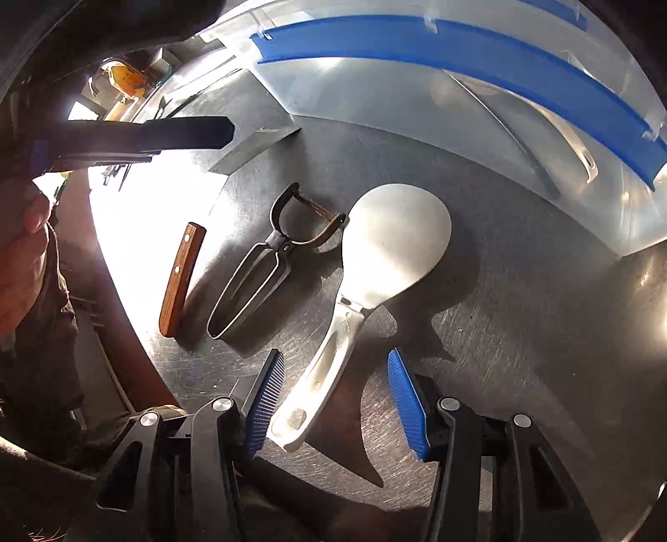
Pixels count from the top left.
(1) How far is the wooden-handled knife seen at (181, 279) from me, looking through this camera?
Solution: The depth is 23.7 cm.
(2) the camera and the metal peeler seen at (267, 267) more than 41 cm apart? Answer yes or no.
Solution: No
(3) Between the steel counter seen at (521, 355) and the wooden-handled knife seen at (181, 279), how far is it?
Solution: I get 31.7 cm.
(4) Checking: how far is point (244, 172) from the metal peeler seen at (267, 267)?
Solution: Roughly 13.4 cm.
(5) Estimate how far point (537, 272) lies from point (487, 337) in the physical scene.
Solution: I get 6.8 cm.
